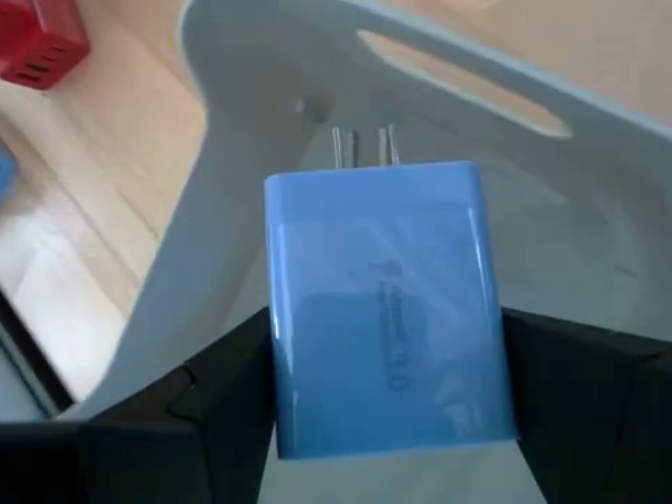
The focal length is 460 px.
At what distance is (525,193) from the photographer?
158mm

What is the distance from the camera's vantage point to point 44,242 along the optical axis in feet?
0.91

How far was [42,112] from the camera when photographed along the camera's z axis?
10.71 inches

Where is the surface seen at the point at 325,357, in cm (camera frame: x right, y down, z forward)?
(-0.2, 1.9, 8.3)

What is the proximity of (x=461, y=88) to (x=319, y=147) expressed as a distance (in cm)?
6.0

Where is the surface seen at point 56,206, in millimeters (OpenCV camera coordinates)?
(-164, -27, 270)

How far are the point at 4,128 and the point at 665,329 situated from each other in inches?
14.23

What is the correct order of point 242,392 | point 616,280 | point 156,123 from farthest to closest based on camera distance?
point 156,123 > point 616,280 > point 242,392

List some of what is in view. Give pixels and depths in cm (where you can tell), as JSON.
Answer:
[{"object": "blue plug block", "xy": [380, 308], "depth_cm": 8.5}, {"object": "prongs", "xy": [385, 149]}]

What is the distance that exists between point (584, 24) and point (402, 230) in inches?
4.60

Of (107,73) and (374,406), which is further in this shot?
(107,73)

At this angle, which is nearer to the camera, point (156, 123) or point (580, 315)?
point (580, 315)

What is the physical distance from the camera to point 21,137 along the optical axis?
282mm

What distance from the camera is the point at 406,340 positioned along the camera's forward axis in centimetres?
8.3

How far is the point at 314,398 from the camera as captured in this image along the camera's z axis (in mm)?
82

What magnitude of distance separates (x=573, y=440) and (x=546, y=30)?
0.457ft

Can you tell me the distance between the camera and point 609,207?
148 millimetres

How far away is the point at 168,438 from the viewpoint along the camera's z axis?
0.05 m
